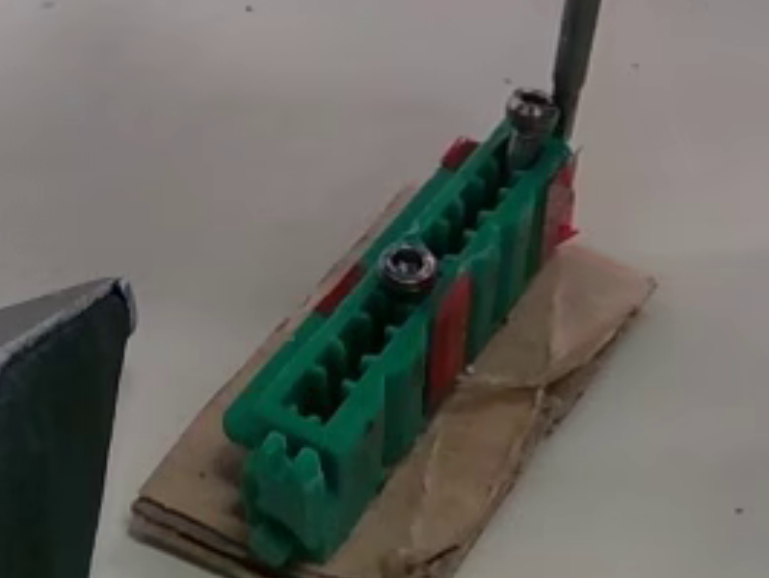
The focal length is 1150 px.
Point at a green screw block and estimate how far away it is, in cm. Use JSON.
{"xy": [331, 414], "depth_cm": 9.7}
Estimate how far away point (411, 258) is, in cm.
10.2
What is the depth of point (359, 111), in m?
0.15
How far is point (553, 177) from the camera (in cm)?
11.5
